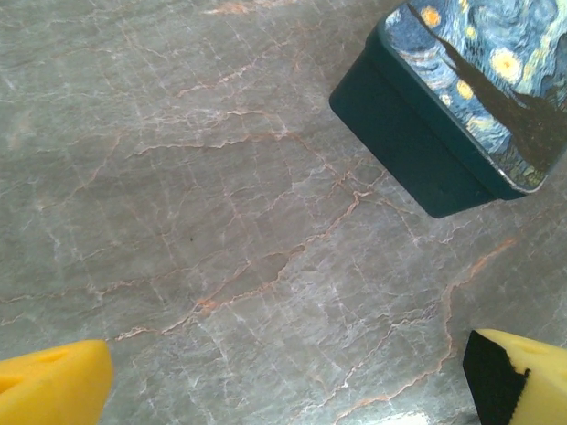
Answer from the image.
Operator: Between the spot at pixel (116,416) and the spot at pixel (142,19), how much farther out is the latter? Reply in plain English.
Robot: In this image, the spot at pixel (142,19) is behind the spot at pixel (116,416) by roughly 5.7 cm.
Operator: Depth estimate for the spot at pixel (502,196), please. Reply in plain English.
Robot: In this image, the depth of the spot at pixel (502,196) is roughly 20.1 cm.
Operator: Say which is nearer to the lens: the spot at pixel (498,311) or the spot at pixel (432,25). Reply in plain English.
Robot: Comparing how far the spot at pixel (498,311) and the spot at pixel (432,25) are from the camera, the nearer is the spot at pixel (432,25).
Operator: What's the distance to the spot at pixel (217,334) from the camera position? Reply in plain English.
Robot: Looking through the camera, the spot at pixel (217,334) is about 20.5 cm away.
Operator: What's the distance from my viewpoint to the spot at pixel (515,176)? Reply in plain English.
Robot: Relative to the camera, the spot at pixel (515,176) sits at a depth of 19.4 cm.
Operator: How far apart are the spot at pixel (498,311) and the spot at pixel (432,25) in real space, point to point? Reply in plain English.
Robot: In the real scene, the spot at pixel (498,311) and the spot at pixel (432,25) are separated by 20.1 cm, point to point.
